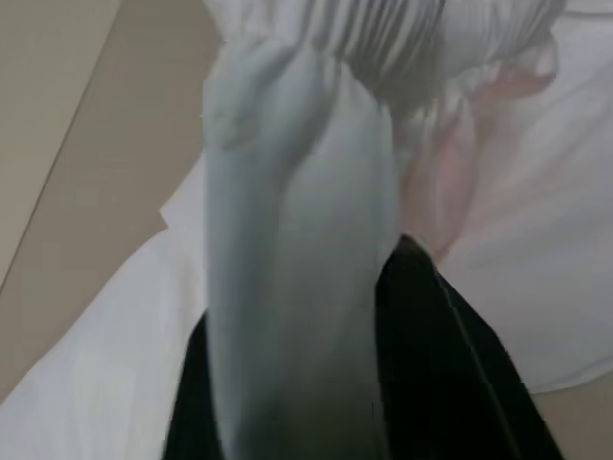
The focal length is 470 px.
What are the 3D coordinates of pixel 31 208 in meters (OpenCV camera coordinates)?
(-0.173, -0.014, 0.280)

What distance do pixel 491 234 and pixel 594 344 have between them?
4.8cm

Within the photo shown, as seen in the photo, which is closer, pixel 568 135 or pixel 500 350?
pixel 500 350

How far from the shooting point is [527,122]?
0.632ft

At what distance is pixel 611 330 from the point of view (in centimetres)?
15.4

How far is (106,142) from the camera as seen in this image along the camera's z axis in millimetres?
289

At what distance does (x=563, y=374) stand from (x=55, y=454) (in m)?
0.20

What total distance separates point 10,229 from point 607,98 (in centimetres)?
32.2

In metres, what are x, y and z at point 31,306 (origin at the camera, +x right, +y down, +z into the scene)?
(-0.147, 0.041, 0.241)

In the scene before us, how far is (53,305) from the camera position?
236mm

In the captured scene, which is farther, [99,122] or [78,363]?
[99,122]

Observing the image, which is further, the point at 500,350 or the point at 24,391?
the point at 24,391

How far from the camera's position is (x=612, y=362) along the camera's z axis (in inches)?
5.89

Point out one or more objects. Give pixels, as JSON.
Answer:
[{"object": "bunched cloth", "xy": [302, 225]}]

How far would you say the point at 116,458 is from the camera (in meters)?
0.18

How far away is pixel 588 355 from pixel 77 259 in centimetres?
23.4

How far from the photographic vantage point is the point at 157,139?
0.27 meters

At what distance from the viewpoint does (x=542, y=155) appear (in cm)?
18.9
